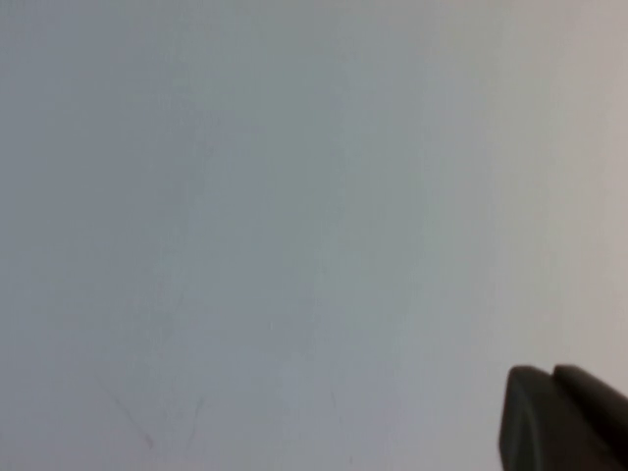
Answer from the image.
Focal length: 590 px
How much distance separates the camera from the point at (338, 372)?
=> Approximately 0.544 m
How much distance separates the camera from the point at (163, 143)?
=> Approximately 0.497 m
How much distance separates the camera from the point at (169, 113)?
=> Approximately 0.494 m
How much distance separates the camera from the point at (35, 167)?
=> Approximately 0.485 m
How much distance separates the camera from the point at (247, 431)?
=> Approximately 0.538 m
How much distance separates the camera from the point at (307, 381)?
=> Approximately 0.541 m
